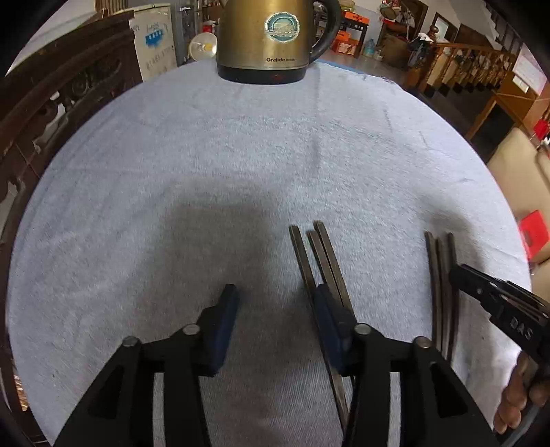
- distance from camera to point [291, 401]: 0.100m.
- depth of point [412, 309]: 0.131m.
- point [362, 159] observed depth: 0.196m.
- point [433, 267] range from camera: 0.147m.
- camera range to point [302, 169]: 0.180m.
